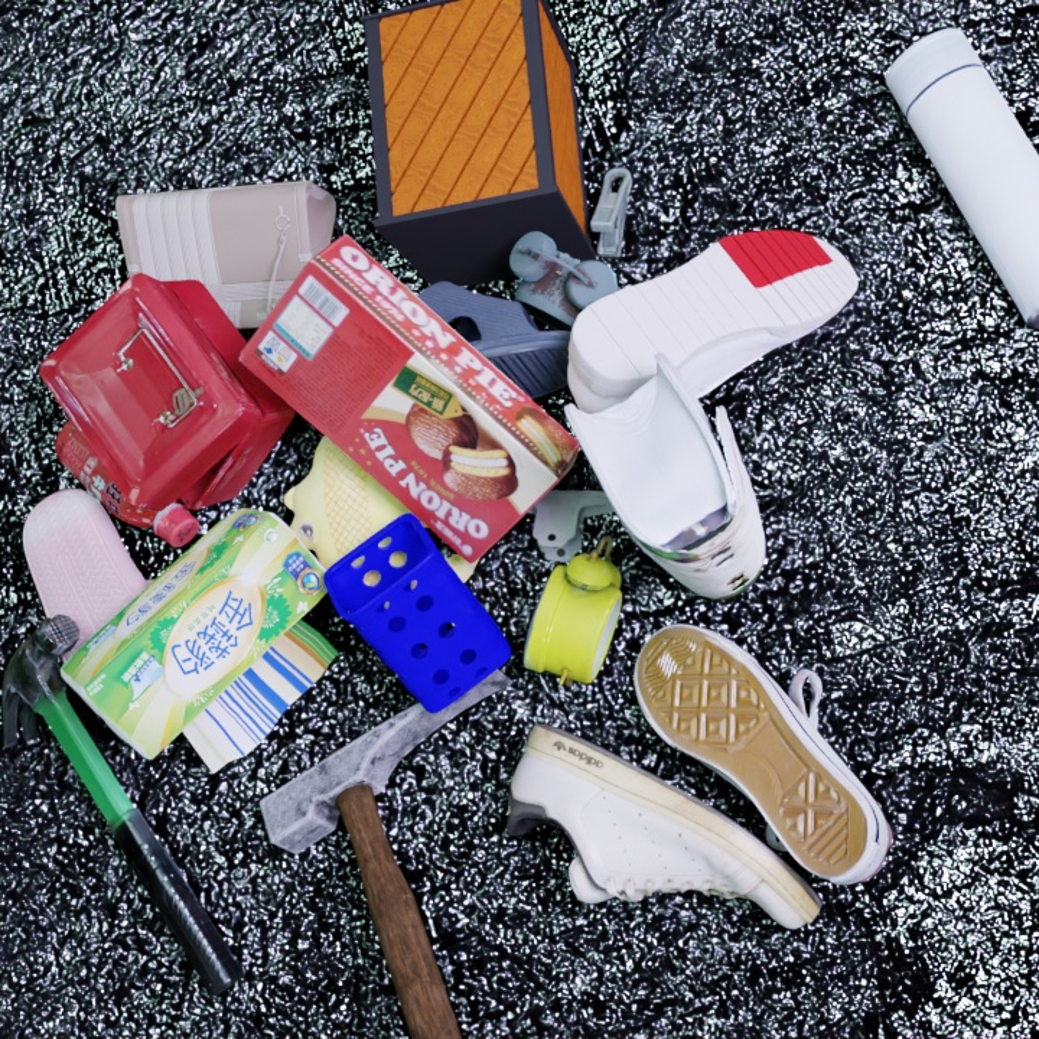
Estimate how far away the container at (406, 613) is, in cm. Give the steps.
Edge pixels: (360, 543), (470, 689)
True span parallel to the image plane ≈ 13.7 cm
Apparent span = √((470 - 360)² + (689 - 543)²) = 183 px
Focal length ≈ 1320 px
Depth = focal length · true span / apparent span = 1320 · 13.7 / 183 = 98.8 cm
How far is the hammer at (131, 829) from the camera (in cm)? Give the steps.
Edge pixels: (37, 627), (215, 995)
True span parallel to the image plane ≈ 32.7 cm
Apparent span = √((215 - 37)² + (995 - 627)²) = 409 px
Depth = focal length · true span / apparent span = 1320 · 32.7 / 409 = 105.5 cm
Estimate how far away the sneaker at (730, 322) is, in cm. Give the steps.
Edge pixels: (570, 388), (842, 253)
True span parallel to the image plane ≈ 23.1 cm
Apparent span = √((842 - 570)² + (388 - 253)²) = 304 px
Depth = focal length · true span / apparent span = 1320 · 23.1 / 304 = 100.3 cm
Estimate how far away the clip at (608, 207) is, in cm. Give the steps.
Edge pixels: (616, 167), (603, 257)
True span parallel to the image plane ≈ 7.4 cm
Apparent span = √((616 - 603)² + (257 - 167)²) = 91 px
Depth = focal length · true span / apparent span = 1320 · 7.4 / 91 = 107.3 cm
